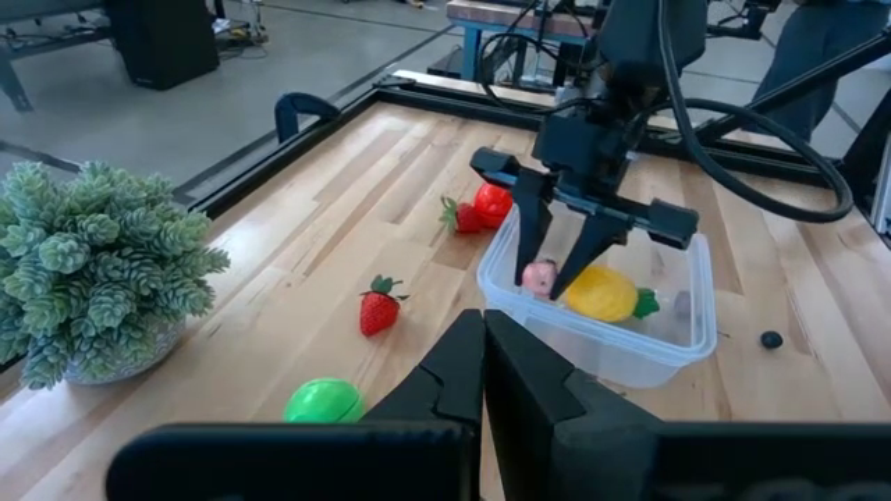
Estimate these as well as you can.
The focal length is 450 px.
Does hugging the left side of the frame give more or less clearance from the yellow lemon at pixel column 602, row 294 than hugging the right side?
A) more B) less
A)
If the goal is to get the yellow lemon at pixel column 602, row 294 nearer the photo's vertical midline, should I tap its right or left side?
A) left B) right
B)
